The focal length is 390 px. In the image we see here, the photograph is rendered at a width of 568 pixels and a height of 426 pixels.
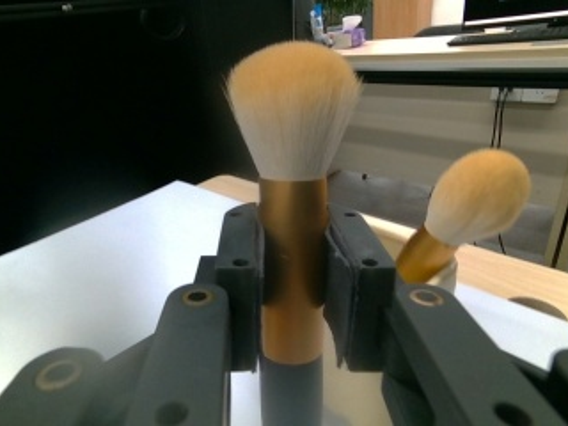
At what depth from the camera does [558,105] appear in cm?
117.9

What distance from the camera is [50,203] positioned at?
4.174 ft

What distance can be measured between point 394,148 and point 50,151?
1264 millimetres

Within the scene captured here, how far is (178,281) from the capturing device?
416 millimetres

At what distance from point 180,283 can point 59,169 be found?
110.1 cm

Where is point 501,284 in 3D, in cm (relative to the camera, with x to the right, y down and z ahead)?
(21.4, 7.1, 39.6)

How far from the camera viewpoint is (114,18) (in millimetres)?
1296

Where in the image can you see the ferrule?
(291, 258)

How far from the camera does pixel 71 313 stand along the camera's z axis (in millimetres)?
383

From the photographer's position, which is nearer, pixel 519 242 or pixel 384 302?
pixel 384 302

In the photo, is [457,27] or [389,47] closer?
[389,47]

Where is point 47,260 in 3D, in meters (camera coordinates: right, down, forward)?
(-0.311, 0.062, 0.483)

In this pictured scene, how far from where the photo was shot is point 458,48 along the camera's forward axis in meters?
1.320

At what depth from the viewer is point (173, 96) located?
1573 mm

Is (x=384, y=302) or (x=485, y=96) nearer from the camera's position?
(x=384, y=302)

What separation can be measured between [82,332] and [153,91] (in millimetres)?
1321

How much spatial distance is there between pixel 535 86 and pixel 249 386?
3.000ft

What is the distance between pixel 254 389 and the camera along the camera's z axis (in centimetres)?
29.0
